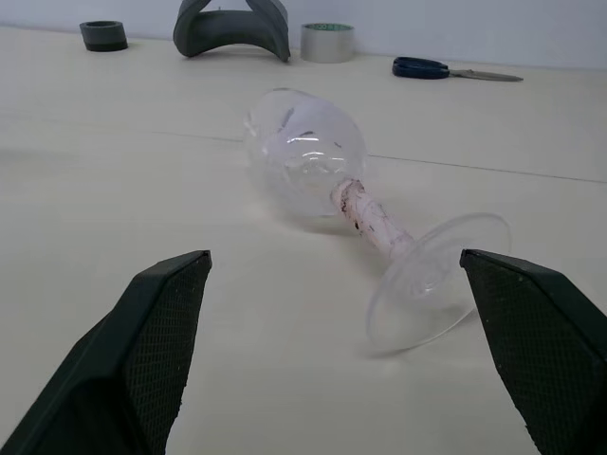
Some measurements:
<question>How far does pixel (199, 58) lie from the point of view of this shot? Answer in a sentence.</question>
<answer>From the viewpoint of this photo, pixel (199, 58) is 561 millimeters away.</answer>
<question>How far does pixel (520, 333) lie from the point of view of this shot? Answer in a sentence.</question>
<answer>From the viewpoint of this photo, pixel (520, 333) is 77 millimeters away.</answer>
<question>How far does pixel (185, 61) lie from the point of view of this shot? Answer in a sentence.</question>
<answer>From the viewpoint of this photo, pixel (185, 61) is 546 millimeters away.</answer>
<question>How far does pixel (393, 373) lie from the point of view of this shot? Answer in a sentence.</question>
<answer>From the viewpoint of this photo, pixel (393, 373) is 148 millimeters away.</answer>
